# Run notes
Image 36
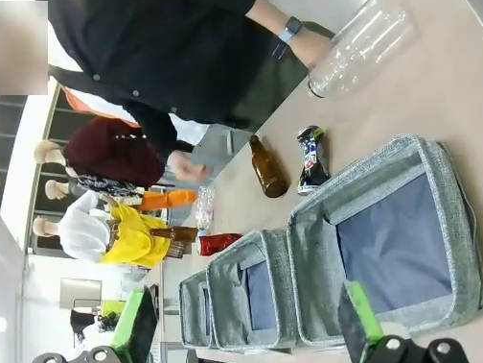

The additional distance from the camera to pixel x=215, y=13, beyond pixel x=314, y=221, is 18.1 centimeters.
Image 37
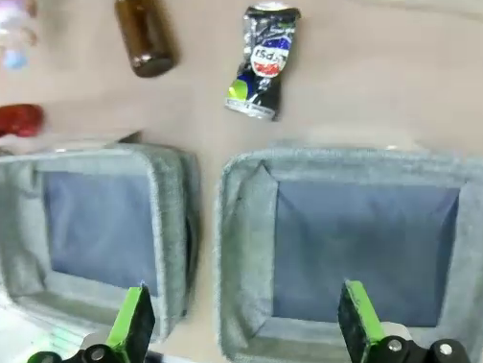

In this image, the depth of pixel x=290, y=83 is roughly 38.1 centimeters.
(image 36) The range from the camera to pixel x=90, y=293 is 537.1 centimeters.
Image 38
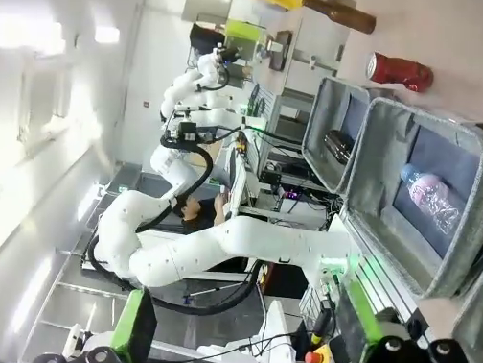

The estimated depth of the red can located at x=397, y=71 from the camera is 54.2 centimeters.
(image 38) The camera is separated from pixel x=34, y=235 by 304.3 centimeters.
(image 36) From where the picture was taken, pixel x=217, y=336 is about 76.9 centimeters away.
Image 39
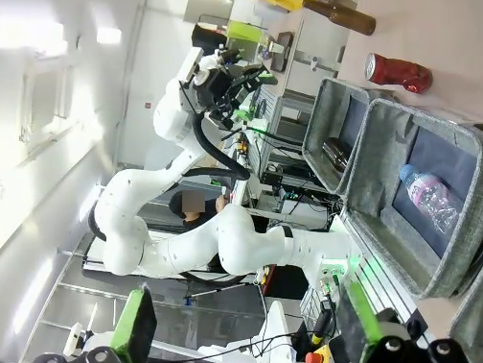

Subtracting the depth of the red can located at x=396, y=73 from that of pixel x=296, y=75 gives 168.3 centimeters.
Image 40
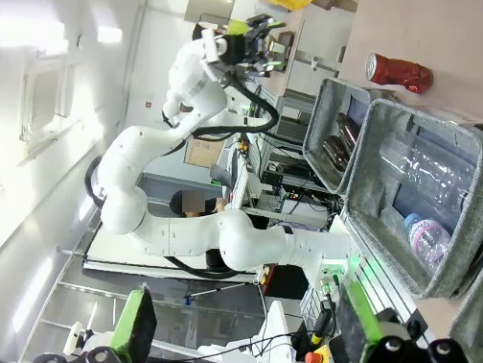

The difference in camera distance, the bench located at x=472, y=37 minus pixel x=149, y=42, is -478.0 centimeters.
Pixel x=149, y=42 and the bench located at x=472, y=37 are 553.2 centimeters apart.
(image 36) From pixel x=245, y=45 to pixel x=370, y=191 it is 51.3 centimeters.
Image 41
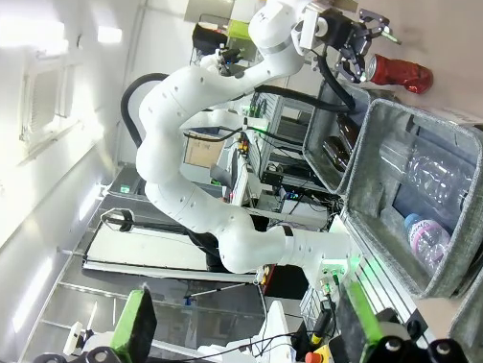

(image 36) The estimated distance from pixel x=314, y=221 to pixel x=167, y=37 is 53.9 centimeters.
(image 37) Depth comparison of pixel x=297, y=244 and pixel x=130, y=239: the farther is pixel x=130, y=239.
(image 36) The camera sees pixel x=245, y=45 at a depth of 82.0 centimeters.
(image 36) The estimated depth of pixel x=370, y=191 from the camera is 49.5 centimeters.
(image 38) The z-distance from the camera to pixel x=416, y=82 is 55.6 centimeters.
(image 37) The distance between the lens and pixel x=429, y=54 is 33.2 centimeters.
